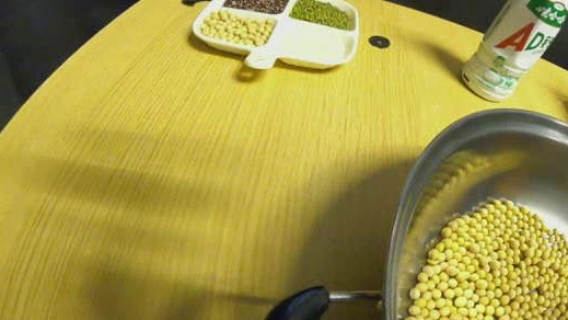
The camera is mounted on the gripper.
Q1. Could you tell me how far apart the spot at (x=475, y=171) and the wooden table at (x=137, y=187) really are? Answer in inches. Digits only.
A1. 8.2

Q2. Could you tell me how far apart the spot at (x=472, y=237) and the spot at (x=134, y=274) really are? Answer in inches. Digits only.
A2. 8.0

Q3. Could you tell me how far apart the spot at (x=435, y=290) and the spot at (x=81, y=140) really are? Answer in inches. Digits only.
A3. 9.8

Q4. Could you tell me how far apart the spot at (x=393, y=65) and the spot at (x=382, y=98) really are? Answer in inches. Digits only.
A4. 2.8

